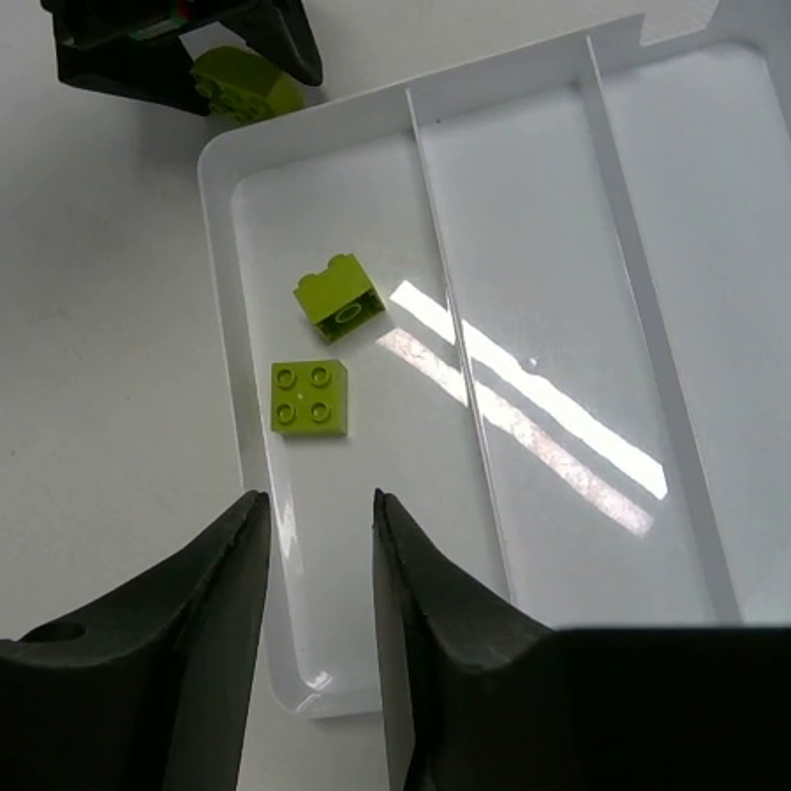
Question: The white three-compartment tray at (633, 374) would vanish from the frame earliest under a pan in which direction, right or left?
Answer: left

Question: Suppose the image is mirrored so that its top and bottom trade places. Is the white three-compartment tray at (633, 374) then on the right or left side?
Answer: right

